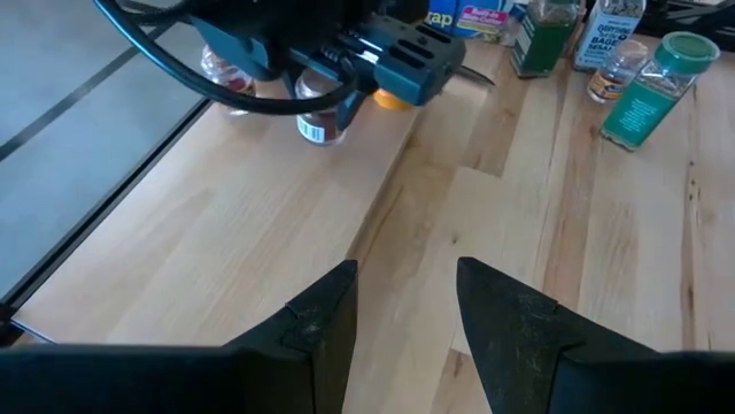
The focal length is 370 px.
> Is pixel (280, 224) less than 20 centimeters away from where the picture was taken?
No
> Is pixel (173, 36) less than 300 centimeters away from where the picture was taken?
Yes
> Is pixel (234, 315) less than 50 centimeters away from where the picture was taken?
Yes
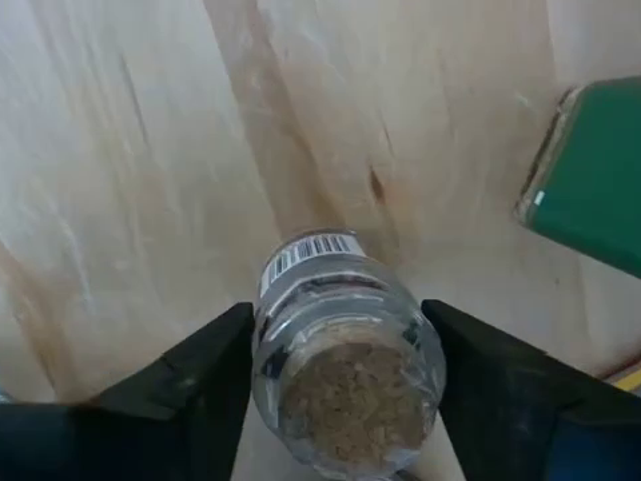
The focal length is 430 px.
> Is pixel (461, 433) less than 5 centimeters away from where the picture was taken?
No
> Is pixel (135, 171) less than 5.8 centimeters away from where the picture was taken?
No
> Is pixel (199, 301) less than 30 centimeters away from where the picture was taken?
Yes
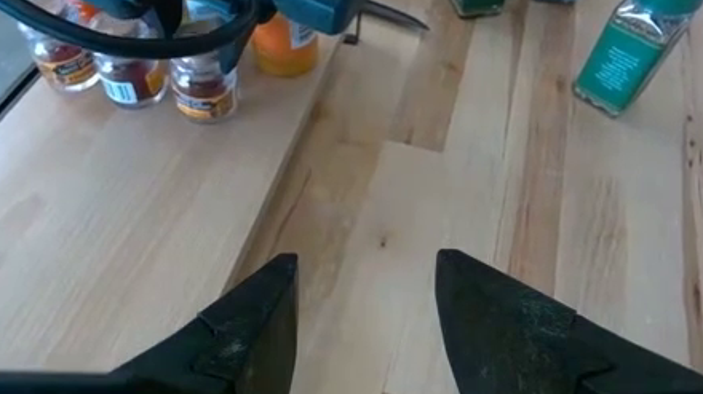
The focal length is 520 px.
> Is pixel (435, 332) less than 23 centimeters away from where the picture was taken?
No
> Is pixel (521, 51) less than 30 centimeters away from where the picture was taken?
No
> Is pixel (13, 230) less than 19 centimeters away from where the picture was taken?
No
